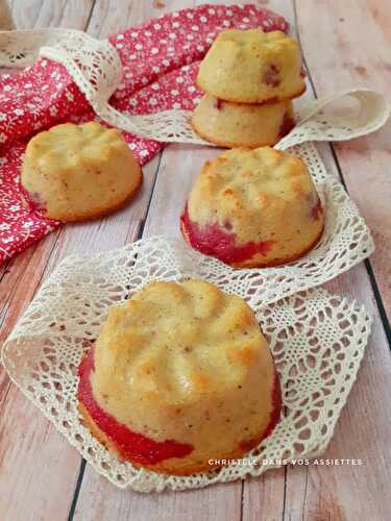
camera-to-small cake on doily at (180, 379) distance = 348 mm.
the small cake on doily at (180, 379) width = 72 mm.
